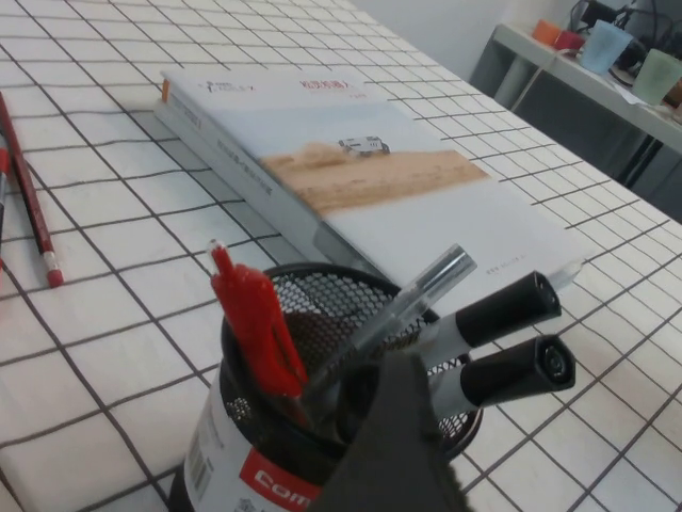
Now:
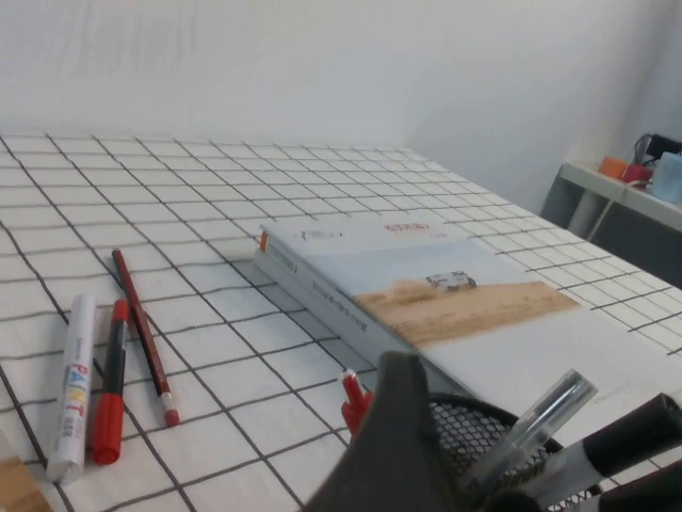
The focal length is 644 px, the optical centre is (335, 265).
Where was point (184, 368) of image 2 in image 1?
[71, 226]
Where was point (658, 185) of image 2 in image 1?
[587, 54]
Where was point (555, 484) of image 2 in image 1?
[428, 352]
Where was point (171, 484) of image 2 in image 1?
[52, 345]
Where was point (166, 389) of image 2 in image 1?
[49, 248]
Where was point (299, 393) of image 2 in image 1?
[197, 256]
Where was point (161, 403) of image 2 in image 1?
[43, 263]
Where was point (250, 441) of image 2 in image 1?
[141, 303]
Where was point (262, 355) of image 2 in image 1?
[159, 216]
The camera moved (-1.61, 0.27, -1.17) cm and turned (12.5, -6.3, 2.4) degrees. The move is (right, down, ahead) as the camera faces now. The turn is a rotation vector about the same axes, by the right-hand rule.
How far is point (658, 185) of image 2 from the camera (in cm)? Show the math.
In image 1: (587, 54)
Lens distortion: small
Without the rotation = (587, 54) rotated by (-12.5, 6.3, -2.4) degrees = (652, 183)
Shift in x = 652 − 658 = -6 px, too small to triangulate
Depth ≈ 131.3 cm
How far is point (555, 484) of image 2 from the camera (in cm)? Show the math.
In image 1: (428, 352)
Lens distortion: small
Without the rotation = (428, 352) rotated by (-12.5, 6.3, -2.4) degrees = (516, 500)
Shift in x = 516 − 555 = -39 px
Pixels from centre = 516 − 335 = 181 px
Depth = (focal length × move right − pixels from centre × move ahead) / shift = (644 × (-1.61) − 181 × (-1.17)) / (-39) = (-1036.84 − (-211.77)) / (-39) = -825.07 / (-39) = 21.2 cm
